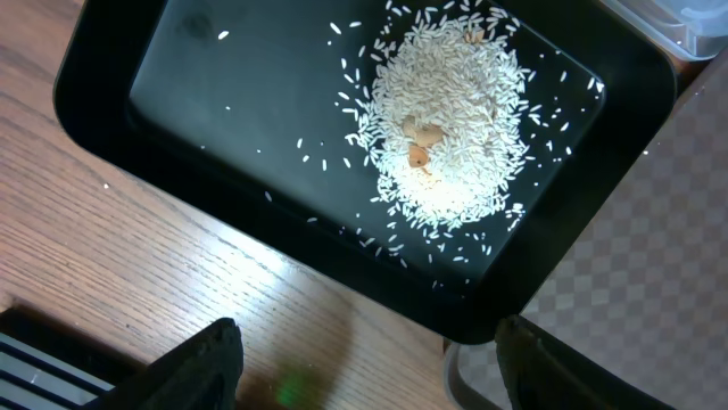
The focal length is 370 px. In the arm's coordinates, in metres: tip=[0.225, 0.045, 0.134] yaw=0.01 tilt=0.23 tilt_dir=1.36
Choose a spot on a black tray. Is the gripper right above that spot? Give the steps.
Black tray: pixel (175, 109)
Where the gripper would land: (354, 206)
Error right in the picture ≈ -0.104 m
Error up in the picture ≈ 0.059 m
Picture right, in the arm's axes = (cos(yaw), sin(yaw)) = (cos(0.01), sin(0.01)) = (1.000, 0.010)
Picture up, in the arm's axes = (-sin(yaw), cos(yaw)) = (-0.010, 1.000)
Move = error right · picture right + error up · picture up = -0.104 · (1.000, 0.010) + 0.059 · (-0.010, 1.000) = (-0.105, 0.058) m
New position = tip + move = (0.225, 0.045) + (-0.105, 0.058) = (0.120, 0.103) m
Distance to move = √((-0.105)² + 0.058²) = 0.120 m
Lined up (within 0.02 m)? 0.120 ≥ 0.02, so no
